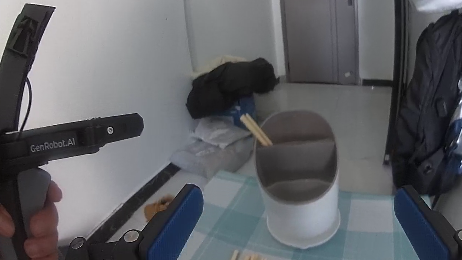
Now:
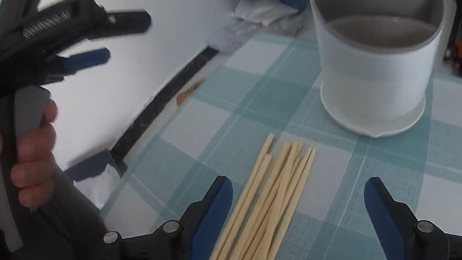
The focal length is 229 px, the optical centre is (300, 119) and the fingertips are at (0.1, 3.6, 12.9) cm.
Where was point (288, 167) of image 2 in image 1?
out of view
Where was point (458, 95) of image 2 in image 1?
[369, 208]
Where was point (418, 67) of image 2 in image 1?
[322, 207]
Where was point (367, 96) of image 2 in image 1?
[294, 226]
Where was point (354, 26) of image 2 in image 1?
[282, 186]
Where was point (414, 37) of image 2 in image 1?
[318, 190]
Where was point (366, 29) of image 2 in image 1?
[290, 188]
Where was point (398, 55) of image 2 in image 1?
[307, 204]
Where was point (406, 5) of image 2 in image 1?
[317, 165]
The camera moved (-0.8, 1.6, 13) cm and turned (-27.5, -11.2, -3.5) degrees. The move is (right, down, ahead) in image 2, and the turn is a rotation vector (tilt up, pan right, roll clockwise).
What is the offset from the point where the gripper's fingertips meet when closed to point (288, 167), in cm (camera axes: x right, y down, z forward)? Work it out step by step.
Match in image 1: out of view, so can't triangulate
Depth ≈ 20.4 cm
Right of the camera = (x − centre x) × depth / focal length = (288 − 300) × 20.4 / 229 = -1.1 cm
Down from the camera = (y − centre y) × depth / focal length = (167 − 119) × 20.4 / 229 = 4.3 cm
Offset = (right, down, depth) − fingertips = (-1.1, 4.3, 20.4) − (0.1, 3.6, 12.9) = (-1.2, 0.7, 7.5) cm
If I closed now, would that point be between the fingertips? no
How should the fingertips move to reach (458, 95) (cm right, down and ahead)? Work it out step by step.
Match in image 1: (369, 208)
Lens distortion: too large to triangulate
Depth ≈ 23.4 cm
Right of the camera ≈ 19.7 cm
Down from the camera ≈ -3.1 cm
Offset = (right, down, depth) − fingertips = (19.7, -3.1, 23.4) − (0.1, 3.6, 12.9) = (19.6, -6.7, 10.5) cm
If I closed now, would that point be between the fingertips? no
